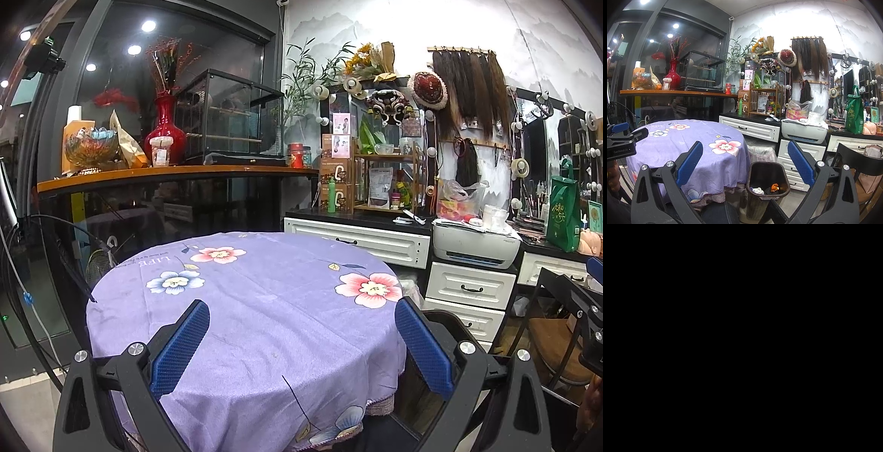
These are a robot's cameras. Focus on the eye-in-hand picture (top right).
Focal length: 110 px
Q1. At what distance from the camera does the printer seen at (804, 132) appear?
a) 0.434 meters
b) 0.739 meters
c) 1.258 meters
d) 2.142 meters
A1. b)

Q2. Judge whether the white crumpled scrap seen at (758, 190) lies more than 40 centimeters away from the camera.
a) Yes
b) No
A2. a)

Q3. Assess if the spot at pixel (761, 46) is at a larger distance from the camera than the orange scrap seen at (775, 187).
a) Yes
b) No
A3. a)

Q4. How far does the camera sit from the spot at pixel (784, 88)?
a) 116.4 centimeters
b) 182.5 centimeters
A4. a)

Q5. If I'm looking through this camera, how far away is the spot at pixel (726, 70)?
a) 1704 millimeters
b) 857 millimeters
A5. a)

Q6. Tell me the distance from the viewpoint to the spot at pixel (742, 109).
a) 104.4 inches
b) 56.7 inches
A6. b)

